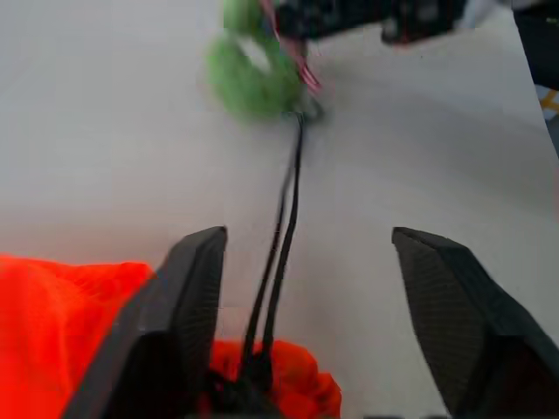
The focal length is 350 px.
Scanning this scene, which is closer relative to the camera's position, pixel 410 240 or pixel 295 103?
pixel 410 240

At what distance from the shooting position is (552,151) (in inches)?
8.83

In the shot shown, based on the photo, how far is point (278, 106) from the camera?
0.631 ft

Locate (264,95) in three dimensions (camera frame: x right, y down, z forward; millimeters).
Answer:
(-8, -63, 186)

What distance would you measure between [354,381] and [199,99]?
0.162 metres

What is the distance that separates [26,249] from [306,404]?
0.108 meters

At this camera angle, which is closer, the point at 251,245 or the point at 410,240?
the point at 410,240

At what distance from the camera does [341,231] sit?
15.2cm

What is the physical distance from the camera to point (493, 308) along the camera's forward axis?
0.064 metres

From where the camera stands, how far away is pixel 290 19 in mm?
173

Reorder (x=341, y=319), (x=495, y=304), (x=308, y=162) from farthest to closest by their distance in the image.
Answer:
(x=308, y=162) > (x=341, y=319) > (x=495, y=304)

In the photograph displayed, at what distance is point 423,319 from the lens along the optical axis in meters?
0.082

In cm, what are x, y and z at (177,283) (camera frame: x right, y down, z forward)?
(-2.0, 1.4, 6.7)

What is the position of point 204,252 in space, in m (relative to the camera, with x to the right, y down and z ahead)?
(-0.017, 0.009, 0.079)

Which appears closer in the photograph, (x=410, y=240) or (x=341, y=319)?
(x=410, y=240)

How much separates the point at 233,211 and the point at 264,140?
5.1cm

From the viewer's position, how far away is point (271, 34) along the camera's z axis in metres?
0.178

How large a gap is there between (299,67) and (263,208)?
85 mm

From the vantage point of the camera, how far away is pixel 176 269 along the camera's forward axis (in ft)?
0.234

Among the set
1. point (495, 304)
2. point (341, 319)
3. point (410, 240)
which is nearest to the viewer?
point (495, 304)

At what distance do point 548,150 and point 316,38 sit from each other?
171 mm

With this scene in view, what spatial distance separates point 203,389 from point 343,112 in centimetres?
17.4

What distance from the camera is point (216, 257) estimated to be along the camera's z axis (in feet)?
0.298
